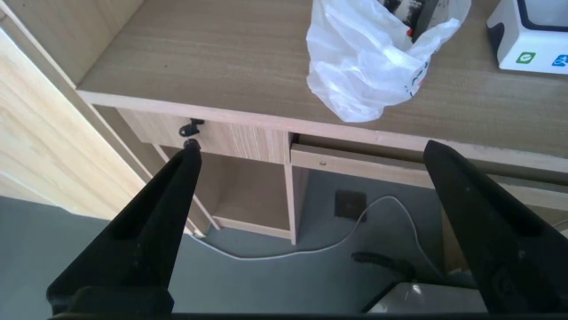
Looking at this photo, is pixel 357,188 or pixel 514,91 farther from where the picture was taken?

Given pixel 357,188 and pixel 514,91, the farther one from the lens is pixel 357,188.

Could you estimate how far pixel 313,241 is from the camera?

The scene depth at pixel 313,241 is 94.0 centimetres.

From this vantage point, how far off is pixel 102,20?

The depth of pixel 102,20 is 43.6 centimetres.

Depth of pixel 237,307 from the viewer?

Pixel 237,307 has a depth from the camera of 86.0 centimetres.

If I'm looking through this camera, how far away is pixel 549,262?

The distance between the lens and pixel 549,262 is 7.2 centimetres.

